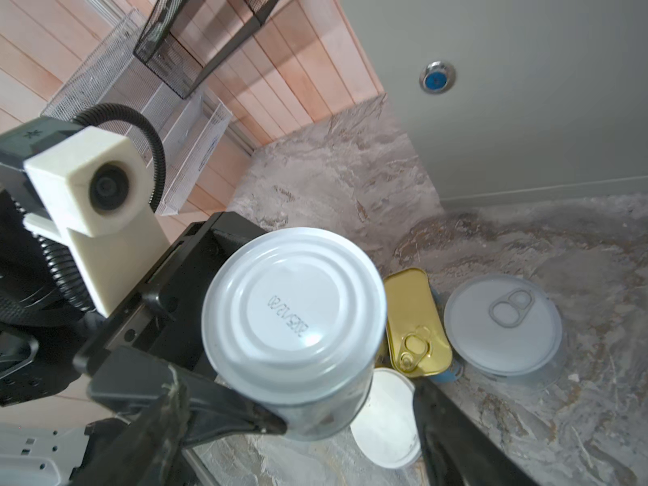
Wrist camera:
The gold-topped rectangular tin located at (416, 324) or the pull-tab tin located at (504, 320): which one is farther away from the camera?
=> gold-topped rectangular tin
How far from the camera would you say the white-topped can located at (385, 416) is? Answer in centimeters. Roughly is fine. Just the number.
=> 23
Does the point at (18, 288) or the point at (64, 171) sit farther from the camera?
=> point at (18, 288)
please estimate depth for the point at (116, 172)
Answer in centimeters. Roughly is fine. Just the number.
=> 10
